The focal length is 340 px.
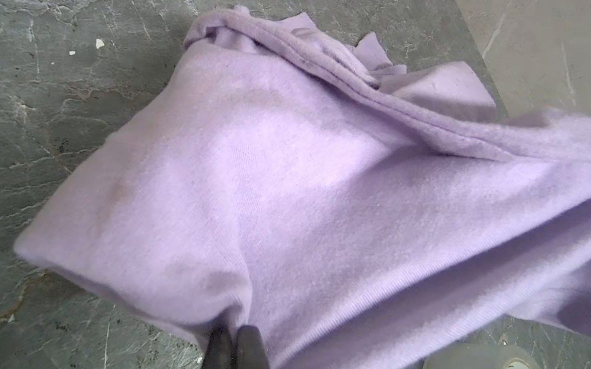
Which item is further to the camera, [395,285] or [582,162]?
[582,162]

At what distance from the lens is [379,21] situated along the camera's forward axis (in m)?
0.404

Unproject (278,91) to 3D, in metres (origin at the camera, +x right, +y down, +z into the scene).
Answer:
(-0.008, -0.034, 0.128)

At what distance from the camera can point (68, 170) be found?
0.454 ft

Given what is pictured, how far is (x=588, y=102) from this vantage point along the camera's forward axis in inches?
23.15

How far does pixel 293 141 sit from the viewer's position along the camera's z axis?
4.74 inches

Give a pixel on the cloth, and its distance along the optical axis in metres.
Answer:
(301, 199), 0.120 metres

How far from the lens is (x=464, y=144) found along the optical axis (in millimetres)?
133

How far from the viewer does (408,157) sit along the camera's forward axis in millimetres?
141

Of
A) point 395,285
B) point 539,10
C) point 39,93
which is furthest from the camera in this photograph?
point 539,10

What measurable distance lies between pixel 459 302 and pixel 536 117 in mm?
79

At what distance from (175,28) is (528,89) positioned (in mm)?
633

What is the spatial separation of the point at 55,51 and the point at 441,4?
1.936 feet

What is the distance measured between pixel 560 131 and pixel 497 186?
0.032 m

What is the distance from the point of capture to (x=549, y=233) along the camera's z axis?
0.443 ft

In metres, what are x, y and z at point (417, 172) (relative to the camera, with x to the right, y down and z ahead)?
(0.044, -0.005, 0.136)

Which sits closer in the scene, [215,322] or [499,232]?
[215,322]

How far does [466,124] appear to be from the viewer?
0.133 m
